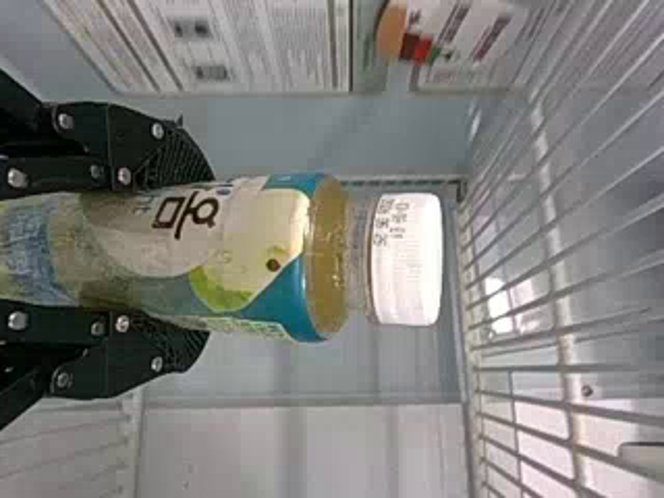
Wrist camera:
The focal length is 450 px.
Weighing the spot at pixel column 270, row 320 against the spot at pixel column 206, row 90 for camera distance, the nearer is the spot at pixel column 270, row 320.
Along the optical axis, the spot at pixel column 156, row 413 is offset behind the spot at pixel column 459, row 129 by 6 centimeters.
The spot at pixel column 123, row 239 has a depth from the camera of 15 centimeters.
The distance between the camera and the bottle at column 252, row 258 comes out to 14 centimeters.
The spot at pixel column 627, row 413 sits 16 centimeters from the camera.
